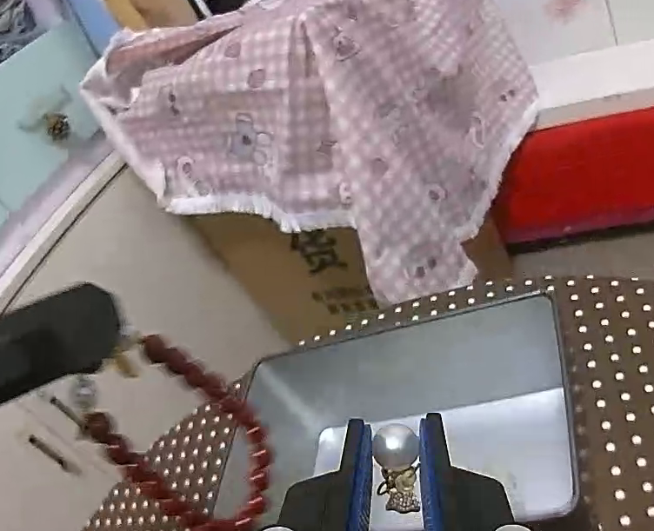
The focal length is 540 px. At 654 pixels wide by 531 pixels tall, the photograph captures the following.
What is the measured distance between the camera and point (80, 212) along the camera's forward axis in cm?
85.8

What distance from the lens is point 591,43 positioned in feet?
4.015

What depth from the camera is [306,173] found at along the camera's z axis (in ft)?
2.592

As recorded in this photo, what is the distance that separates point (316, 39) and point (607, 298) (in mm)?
566

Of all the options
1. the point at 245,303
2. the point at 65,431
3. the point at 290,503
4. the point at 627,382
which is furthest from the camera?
the point at 245,303

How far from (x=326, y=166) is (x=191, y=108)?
25.1 centimetres

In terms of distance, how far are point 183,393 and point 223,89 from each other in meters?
0.554

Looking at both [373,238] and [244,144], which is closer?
[373,238]

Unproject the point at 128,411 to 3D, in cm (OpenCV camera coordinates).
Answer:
(-34.8, 24.3, 86.3)

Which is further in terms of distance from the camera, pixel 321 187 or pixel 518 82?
pixel 518 82

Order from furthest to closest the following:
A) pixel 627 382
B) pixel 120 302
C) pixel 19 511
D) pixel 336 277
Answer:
pixel 336 277 > pixel 120 302 > pixel 19 511 > pixel 627 382

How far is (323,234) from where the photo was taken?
96.6 centimetres

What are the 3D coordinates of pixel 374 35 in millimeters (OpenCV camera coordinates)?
(66, -361, 787)

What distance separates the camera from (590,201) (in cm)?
113.9

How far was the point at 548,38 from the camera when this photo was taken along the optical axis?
4.133ft

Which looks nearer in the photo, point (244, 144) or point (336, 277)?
point (244, 144)

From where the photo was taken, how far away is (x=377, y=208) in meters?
0.745

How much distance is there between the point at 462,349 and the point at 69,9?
3.603ft

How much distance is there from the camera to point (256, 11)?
1139mm

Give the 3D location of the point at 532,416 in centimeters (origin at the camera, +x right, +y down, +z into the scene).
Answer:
(9.6, 7.1, 23.4)

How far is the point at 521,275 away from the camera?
1.303 metres

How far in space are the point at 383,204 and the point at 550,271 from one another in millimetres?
704

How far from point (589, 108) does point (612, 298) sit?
0.965 metres
